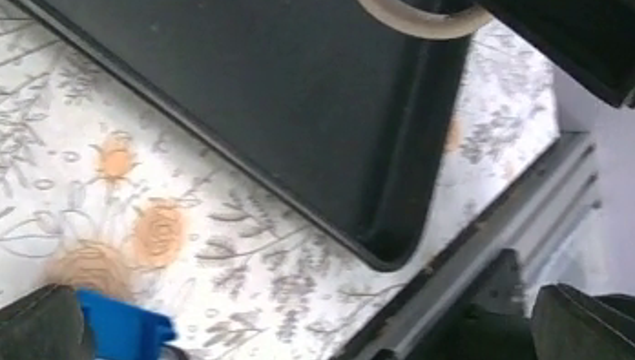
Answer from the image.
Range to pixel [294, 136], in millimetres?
About 400 millimetres

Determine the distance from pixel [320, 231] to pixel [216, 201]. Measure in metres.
About 0.081 metres

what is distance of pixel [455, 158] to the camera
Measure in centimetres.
About 54.0 centimetres

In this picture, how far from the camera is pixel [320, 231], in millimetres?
About 420 millimetres

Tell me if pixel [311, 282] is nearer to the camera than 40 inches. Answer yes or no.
Yes

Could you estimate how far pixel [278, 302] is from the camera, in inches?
About 15.5 inches

